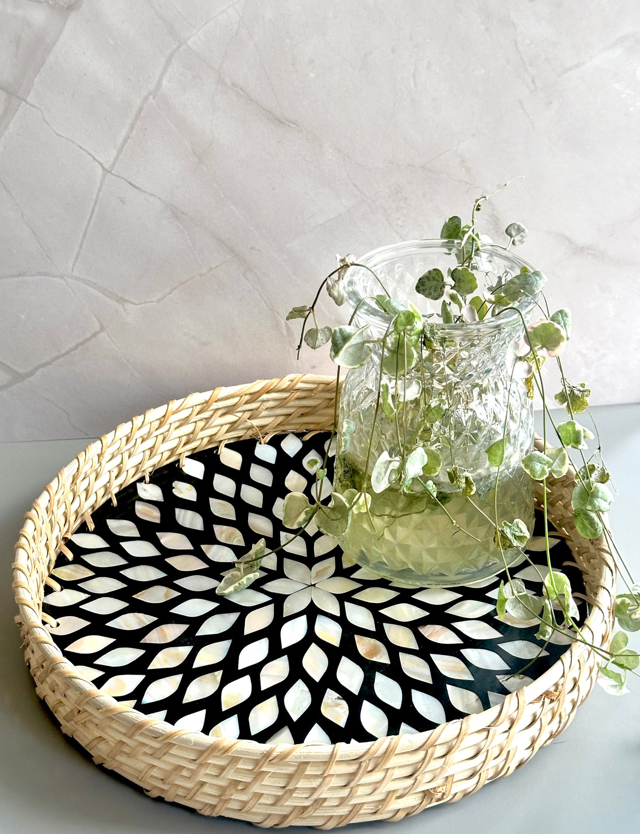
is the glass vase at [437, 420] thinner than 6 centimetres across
no
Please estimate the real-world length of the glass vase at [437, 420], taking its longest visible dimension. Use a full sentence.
Based on the photo, the length of the glass vase at [437, 420] is estimated at 18.7 centimetres.
